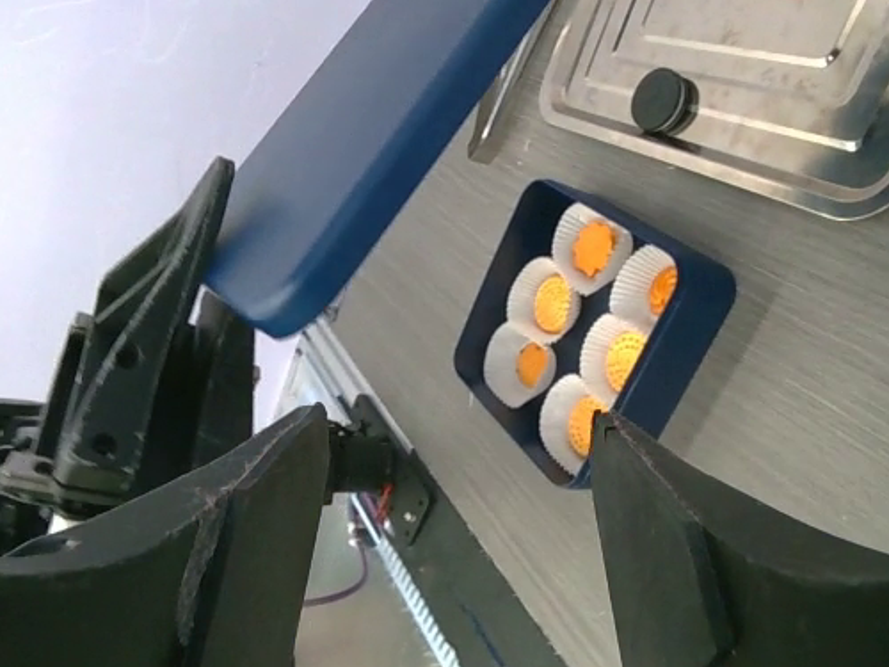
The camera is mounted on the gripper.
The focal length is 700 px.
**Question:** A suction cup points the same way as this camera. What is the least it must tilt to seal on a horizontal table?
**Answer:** about 56°

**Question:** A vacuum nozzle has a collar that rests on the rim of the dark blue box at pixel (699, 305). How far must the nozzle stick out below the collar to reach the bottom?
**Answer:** about 4.8 cm

